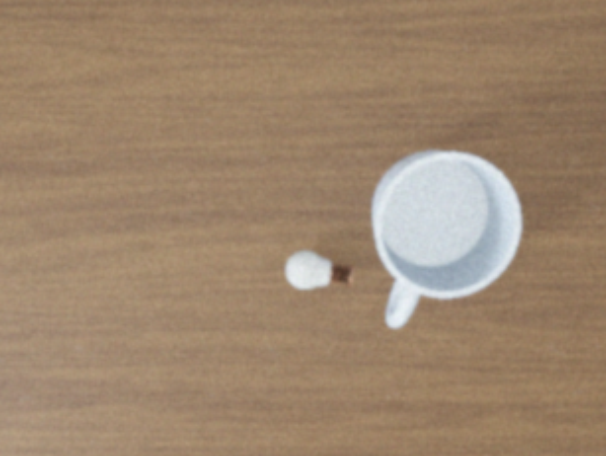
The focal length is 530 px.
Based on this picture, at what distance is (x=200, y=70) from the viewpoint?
397 millimetres

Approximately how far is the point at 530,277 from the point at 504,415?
0.391 ft

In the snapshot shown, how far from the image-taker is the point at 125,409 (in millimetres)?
447

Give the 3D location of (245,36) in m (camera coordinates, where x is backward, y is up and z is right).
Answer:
(-0.390, 0.130, -0.037)

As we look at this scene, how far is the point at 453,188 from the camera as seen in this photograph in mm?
385

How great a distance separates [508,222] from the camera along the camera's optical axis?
32.7 cm

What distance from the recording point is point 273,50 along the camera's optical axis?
15.33 inches

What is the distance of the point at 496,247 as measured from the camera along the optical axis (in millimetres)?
341

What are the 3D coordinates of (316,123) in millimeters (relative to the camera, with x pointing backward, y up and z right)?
(-394, 74, 12)

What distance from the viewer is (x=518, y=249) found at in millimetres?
391

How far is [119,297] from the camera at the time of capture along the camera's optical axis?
1.414 ft

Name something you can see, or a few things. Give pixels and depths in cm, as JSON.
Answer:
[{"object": "mug", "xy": [443, 228], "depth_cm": 39.0}, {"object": "bulb", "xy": [316, 271], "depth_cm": 38.5}]
